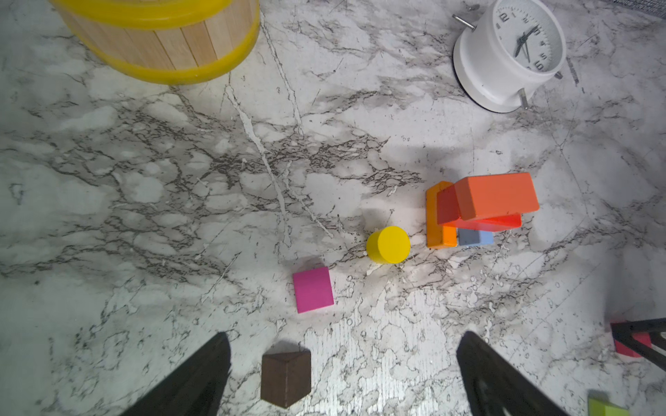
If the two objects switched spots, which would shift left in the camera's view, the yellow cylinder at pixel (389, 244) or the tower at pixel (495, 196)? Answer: the tower
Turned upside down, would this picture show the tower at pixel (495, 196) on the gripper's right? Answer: no
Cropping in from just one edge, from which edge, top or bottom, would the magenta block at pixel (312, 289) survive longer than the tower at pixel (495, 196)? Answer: top
